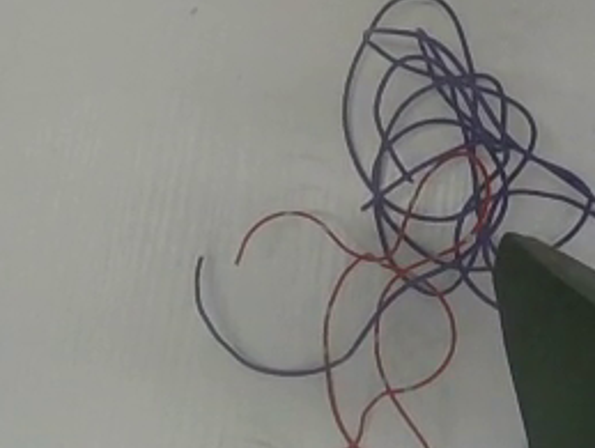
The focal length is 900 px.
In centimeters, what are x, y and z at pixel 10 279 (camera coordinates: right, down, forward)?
(-12.6, 2.4, 38.8)

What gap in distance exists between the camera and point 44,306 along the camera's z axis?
38.4cm

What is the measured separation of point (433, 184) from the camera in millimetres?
343

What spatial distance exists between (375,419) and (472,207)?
0.287ft

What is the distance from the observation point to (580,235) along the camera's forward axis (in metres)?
0.329

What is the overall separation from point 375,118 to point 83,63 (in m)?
0.130

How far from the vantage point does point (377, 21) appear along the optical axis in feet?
1.140

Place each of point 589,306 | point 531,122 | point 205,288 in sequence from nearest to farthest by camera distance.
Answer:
point 589,306
point 531,122
point 205,288

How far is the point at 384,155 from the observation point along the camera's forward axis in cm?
34.7

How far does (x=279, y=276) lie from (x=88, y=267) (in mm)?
84

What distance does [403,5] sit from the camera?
347 mm

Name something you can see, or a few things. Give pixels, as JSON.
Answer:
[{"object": "red wire", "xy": [382, 384]}]

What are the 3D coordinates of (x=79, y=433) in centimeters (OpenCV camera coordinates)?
(-9.2, 8.7, 37.9)

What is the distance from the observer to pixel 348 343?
1.149 feet

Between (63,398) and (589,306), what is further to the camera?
(63,398)

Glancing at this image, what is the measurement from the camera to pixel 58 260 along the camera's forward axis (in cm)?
38.3

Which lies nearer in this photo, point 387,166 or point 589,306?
point 589,306

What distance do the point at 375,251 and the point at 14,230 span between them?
0.522ft
